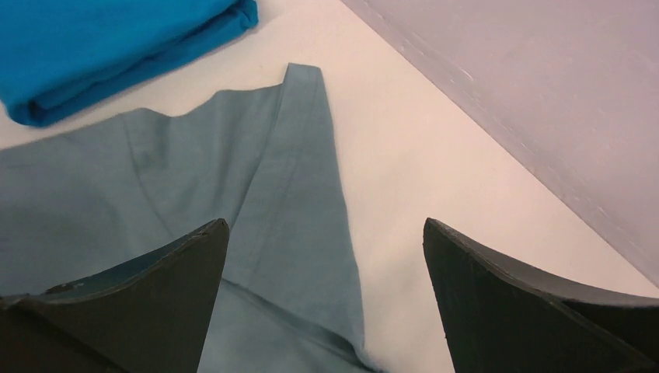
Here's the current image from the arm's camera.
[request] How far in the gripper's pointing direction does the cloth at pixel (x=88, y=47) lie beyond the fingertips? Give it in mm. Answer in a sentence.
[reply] Along the tool axis, the cloth at pixel (x=88, y=47) sits beyond the tool tip by 134 millimeters.
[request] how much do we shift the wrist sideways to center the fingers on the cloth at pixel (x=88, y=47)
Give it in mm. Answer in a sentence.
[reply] The lateral shift required before the jaws line up with the cloth at pixel (x=88, y=47) is 161 millimeters left.
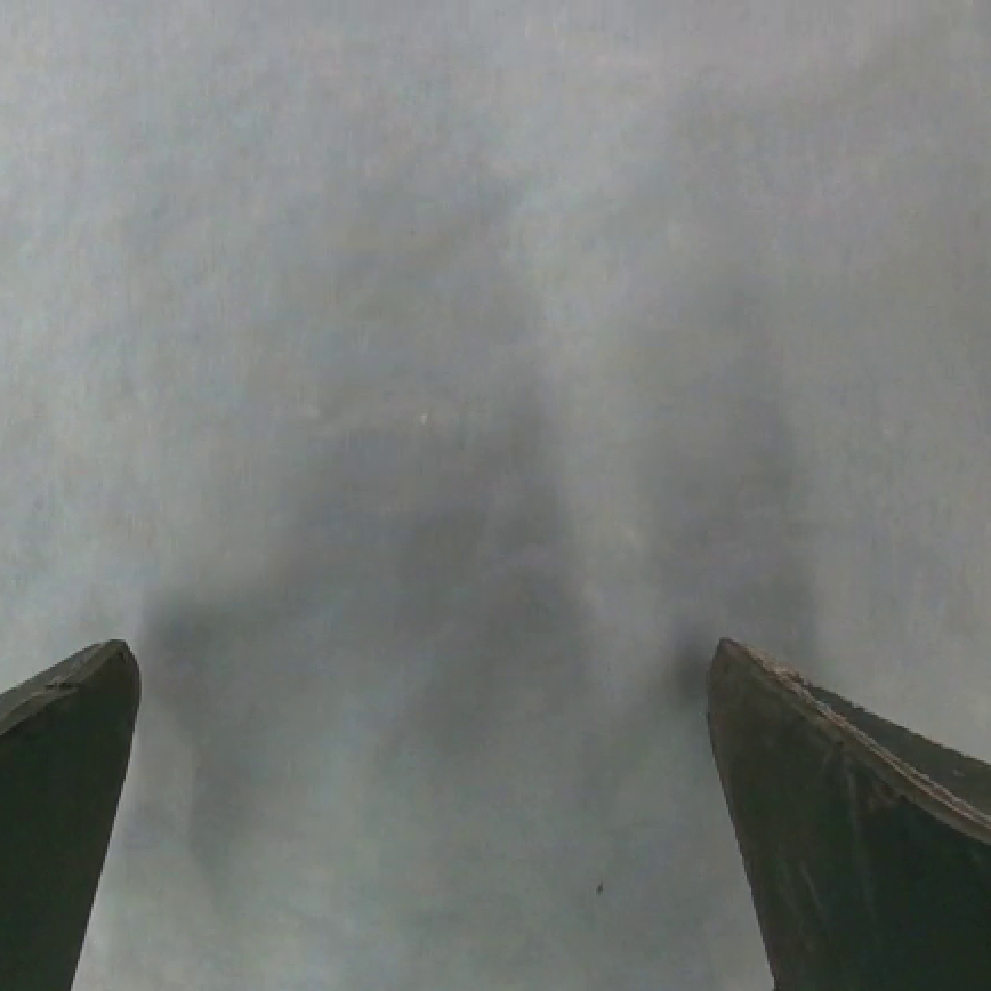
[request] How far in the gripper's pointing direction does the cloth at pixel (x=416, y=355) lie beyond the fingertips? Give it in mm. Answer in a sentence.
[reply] Along the tool axis, the cloth sits beyond the tool tip by 48 millimeters.
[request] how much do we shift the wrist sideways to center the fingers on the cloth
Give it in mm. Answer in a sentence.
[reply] The lateral shift required before the jaws line up with the cloth is 1 millimeter left.
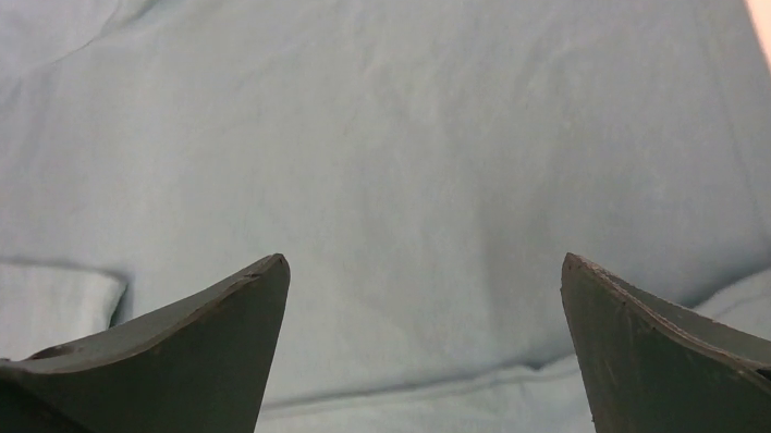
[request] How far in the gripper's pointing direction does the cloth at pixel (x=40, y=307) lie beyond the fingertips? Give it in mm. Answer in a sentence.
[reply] Along the tool axis, the cloth at pixel (x=40, y=307) sits beyond the tool tip by 81 millimeters.
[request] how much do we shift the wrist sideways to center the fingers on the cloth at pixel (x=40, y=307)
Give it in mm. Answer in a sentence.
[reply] The lateral shift required before the jaws line up with the cloth at pixel (x=40, y=307) is 284 millimeters left.
